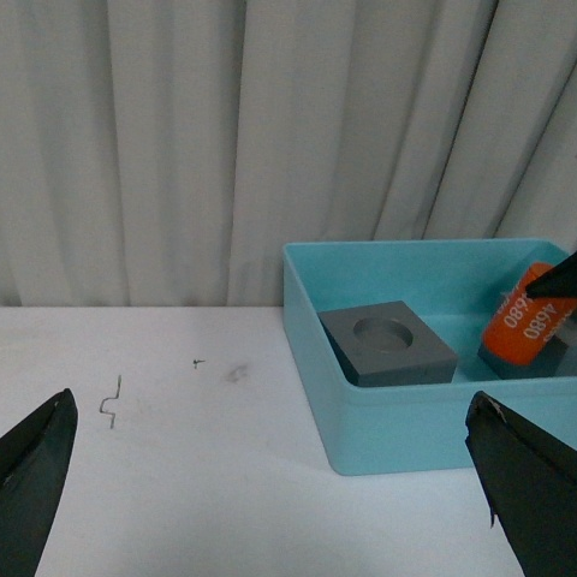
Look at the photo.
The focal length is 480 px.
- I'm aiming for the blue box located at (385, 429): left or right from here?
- Right
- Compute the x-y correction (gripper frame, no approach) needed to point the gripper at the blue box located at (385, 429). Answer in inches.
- Right: 5 in, down: 8 in
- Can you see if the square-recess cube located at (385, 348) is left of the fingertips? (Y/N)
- N
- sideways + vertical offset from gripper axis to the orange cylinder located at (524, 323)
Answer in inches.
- Right: 10 in, down: 6 in
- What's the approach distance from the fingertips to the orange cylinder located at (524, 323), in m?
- 0.27 m
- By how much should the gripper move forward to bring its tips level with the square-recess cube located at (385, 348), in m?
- 0.26 m
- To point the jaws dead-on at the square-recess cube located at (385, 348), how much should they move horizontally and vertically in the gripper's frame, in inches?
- Right: 5 in, down: 7 in
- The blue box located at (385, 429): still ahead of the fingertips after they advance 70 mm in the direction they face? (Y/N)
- Y
